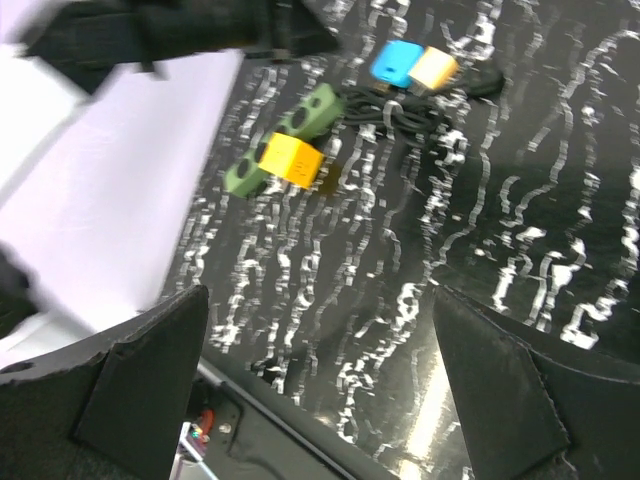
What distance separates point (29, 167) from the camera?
0.322m

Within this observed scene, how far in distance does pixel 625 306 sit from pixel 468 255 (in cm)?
14.4

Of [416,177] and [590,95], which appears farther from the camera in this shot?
[416,177]

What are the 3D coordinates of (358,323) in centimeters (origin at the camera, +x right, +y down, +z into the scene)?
(4.3, 9.9, 49.2)

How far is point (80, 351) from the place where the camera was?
86 millimetres

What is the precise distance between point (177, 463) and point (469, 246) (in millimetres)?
581

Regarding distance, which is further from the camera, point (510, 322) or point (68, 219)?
point (68, 219)

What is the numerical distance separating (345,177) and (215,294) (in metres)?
0.313

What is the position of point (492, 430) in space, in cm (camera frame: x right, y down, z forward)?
(4.2, 4.7, 9.7)

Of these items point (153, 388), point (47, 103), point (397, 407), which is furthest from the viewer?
point (397, 407)

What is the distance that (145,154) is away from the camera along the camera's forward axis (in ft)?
2.565

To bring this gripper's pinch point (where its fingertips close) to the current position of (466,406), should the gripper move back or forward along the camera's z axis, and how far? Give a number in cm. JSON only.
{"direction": "back", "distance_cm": 3.4}

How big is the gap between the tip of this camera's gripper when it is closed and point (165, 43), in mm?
284

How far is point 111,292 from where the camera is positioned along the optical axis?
80.3 cm

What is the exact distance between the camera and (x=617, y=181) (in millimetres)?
355

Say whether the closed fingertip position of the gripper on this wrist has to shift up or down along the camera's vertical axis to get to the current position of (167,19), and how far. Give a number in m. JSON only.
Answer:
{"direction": "up", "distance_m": 0.200}

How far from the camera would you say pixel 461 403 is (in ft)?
0.392

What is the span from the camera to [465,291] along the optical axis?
41.8 centimetres

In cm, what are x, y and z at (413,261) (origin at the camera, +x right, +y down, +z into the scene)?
(10.6, 2.0, 46.5)

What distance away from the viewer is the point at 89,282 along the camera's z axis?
766 millimetres

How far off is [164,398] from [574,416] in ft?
0.322

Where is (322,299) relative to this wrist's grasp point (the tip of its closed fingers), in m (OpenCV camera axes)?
(0.000, 0.056, 0.387)

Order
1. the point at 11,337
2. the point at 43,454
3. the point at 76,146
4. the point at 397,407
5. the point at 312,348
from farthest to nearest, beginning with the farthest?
the point at 76,146, the point at 312,348, the point at 397,407, the point at 11,337, the point at 43,454

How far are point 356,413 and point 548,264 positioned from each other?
0.886 ft

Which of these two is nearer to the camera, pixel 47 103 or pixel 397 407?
pixel 47 103

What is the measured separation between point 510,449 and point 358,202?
0.460 meters

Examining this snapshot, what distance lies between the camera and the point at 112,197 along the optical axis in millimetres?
757
